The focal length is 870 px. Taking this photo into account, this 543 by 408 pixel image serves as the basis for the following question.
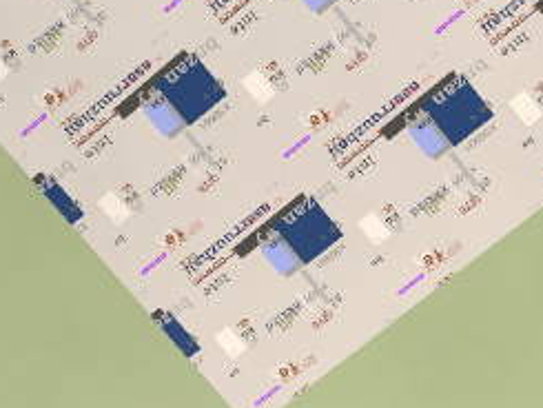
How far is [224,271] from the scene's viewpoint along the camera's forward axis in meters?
0.331

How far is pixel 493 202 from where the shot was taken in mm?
343

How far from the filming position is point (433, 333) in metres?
0.349

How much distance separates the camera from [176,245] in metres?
0.326

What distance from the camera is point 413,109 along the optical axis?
1.089ft

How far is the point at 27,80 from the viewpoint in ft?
1.002
